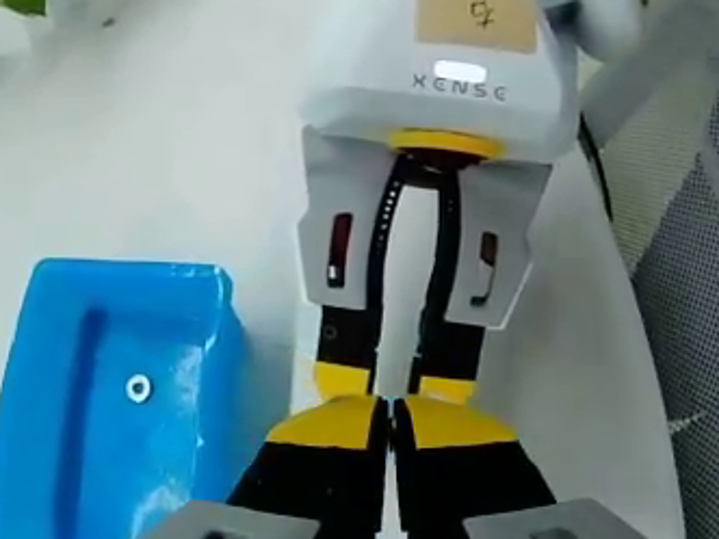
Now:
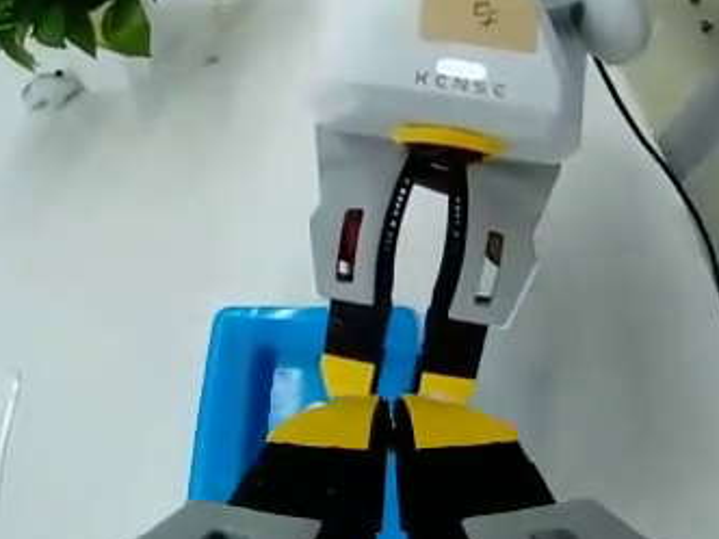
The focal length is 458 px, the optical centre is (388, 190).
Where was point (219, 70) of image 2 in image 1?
[116, 31]
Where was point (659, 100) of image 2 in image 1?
hidden
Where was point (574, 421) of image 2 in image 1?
hidden
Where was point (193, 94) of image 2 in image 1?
[84, 54]
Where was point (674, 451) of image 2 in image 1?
[566, 470]
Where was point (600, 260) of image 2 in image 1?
hidden
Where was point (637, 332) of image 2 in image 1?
[521, 320]
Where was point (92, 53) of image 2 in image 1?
out of view
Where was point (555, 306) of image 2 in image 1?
[418, 283]
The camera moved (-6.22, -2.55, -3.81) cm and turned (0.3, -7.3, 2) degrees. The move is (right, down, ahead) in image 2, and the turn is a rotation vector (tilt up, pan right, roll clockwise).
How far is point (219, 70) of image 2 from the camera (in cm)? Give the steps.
In image 1: (116, 31)
Lens distortion: too large to triangulate
Depth by eye ≈ 51.7 cm
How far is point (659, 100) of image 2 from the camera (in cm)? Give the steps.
In image 1: hidden, so can't triangulate
Depth by eye ≈ 147.5 cm
